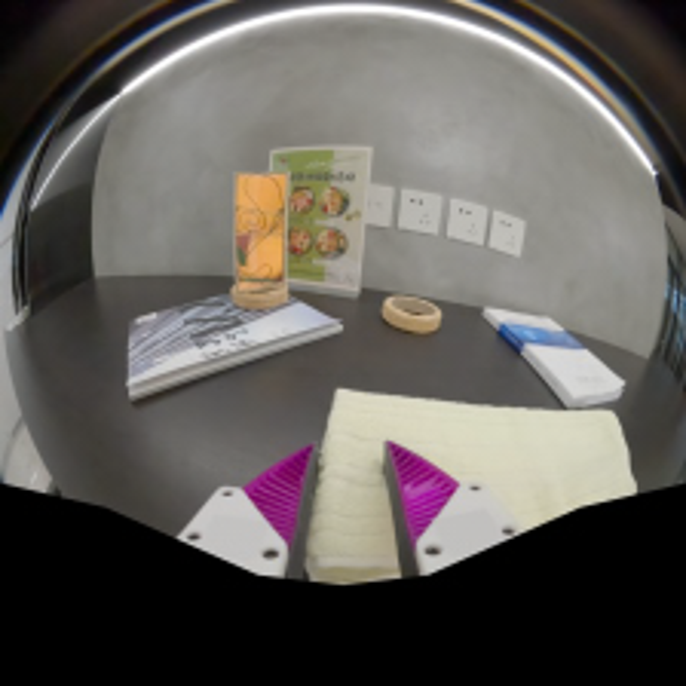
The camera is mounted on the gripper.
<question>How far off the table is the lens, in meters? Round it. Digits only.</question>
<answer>0.18</answer>
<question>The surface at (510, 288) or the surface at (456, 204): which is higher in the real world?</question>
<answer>surface at (456, 204)</answer>
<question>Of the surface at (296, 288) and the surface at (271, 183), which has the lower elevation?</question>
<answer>surface at (296, 288)</answer>
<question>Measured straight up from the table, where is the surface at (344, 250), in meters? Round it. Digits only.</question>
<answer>0.09</answer>
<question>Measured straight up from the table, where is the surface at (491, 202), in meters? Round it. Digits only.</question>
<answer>0.25</answer>
